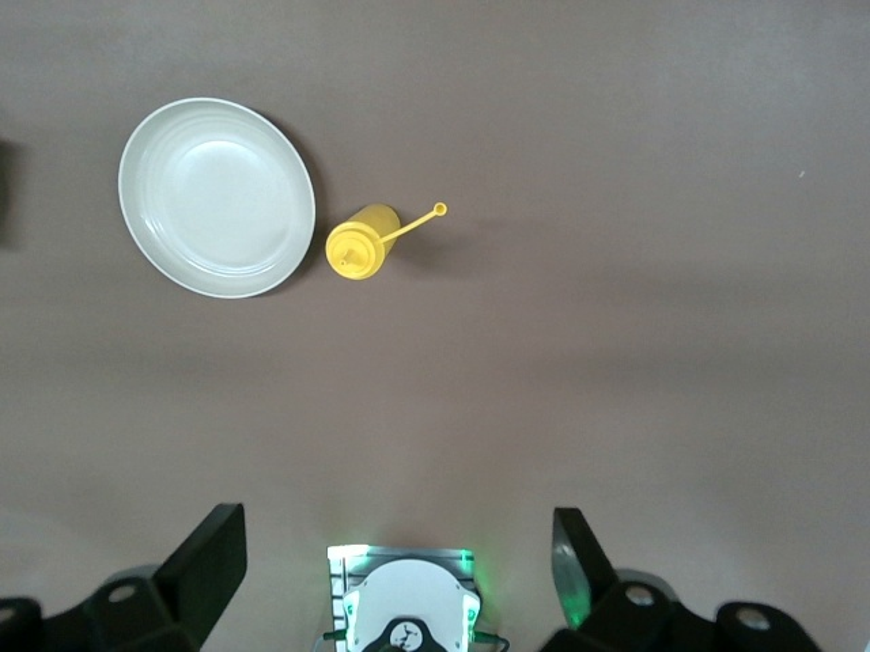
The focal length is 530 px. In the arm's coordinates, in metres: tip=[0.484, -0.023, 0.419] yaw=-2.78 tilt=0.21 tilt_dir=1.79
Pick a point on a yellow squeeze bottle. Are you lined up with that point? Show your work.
Yellow squeeze bottle: at (360, 243)
Spot straight below the gripper: (436, 259)
Gap right in the picture ≈ -0.055 m
Gap up in the picture ≈ 0.042 m
Picture right, in the arm's axes = (cos(yaw), sin(yaw)) = (cos(-2.78), sin(-2.78)) = (-0.935, -0.354)
Picture up, in the arm's axes = (-sin(yaw), cos(yaw)) = (0.354, -0.935)
Move = gap right × picture right + gap up × picture up = -0.055 × (-0.935, -0.354) + 0.042 × (0.354, -0.935) = (0.066, -0.020) m
Target = tip + move = (0.484, -0.023) + (0.066, -0.020) = (0.550, -0.043) m
Distance to move = √(0.066² + (-0.020)²) = 0.069 m
Lined up (within 0.02 m)? 0.069 ≥ 0.02, so no
